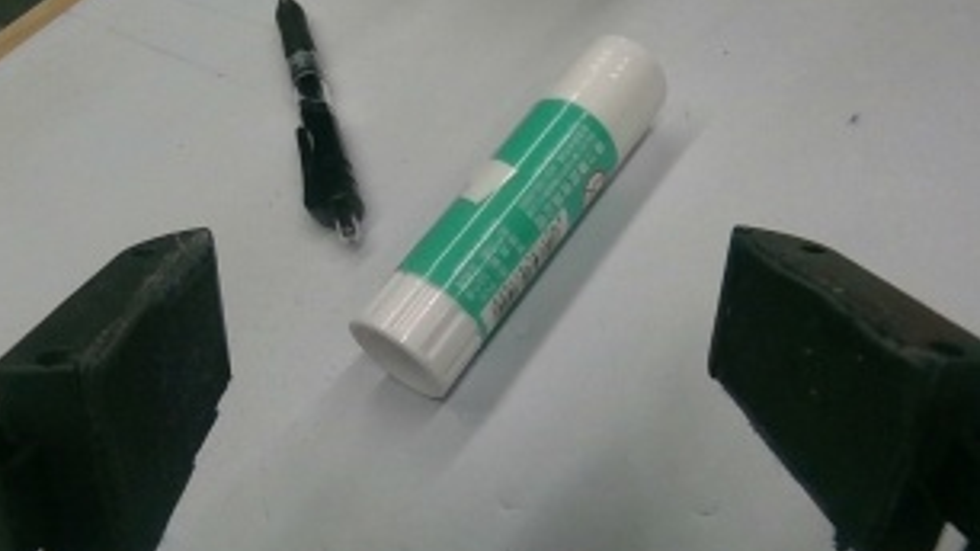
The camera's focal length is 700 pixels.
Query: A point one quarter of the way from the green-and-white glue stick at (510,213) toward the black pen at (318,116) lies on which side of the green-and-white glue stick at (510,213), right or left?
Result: left
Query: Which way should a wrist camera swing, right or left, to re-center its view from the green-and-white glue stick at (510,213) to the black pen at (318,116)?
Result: left
